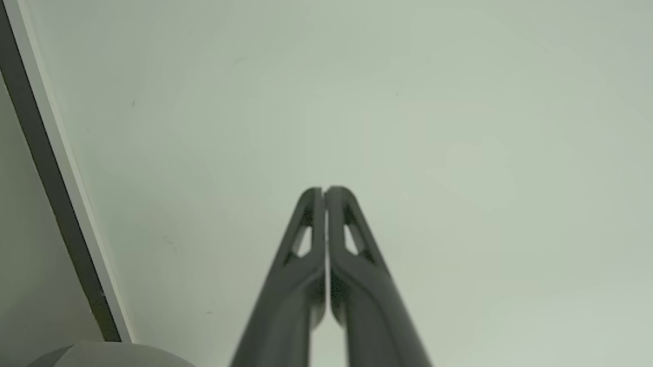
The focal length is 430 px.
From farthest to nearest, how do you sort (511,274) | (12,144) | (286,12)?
(511,274) → (12,144) → (286,12)

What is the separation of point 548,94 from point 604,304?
50.2 centimetres

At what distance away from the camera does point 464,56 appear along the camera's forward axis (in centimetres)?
60.2

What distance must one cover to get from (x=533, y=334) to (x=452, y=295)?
0.733ft

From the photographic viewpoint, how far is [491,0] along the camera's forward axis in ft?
1.84

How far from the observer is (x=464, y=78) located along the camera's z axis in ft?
2.03

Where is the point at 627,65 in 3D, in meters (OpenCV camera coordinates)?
(0.435, -0.171, 0.602)

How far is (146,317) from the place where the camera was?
0.92 m

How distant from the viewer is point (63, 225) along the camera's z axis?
0.77 meters

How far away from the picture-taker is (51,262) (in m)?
0.76

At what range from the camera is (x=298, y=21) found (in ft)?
1.90

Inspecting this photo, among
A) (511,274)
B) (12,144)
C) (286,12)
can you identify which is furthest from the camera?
(511,274)

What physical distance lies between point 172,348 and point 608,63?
1.01 metres

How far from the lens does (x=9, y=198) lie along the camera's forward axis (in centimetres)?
65.2

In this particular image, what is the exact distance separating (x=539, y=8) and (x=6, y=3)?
0.73 m

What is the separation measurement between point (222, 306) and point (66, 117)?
18.83 inches

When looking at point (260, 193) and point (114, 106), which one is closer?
point (114, 106)

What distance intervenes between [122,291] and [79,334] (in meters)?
0.12

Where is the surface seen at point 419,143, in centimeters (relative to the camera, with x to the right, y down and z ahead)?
(15.0, -6.4, 68.0)

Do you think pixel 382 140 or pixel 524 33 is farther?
pixel 382 140

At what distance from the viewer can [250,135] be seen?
2.213 feet

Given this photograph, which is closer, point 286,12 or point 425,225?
point 286,12

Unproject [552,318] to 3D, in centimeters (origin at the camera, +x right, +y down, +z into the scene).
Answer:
(47.1, 28.2, 89.2)
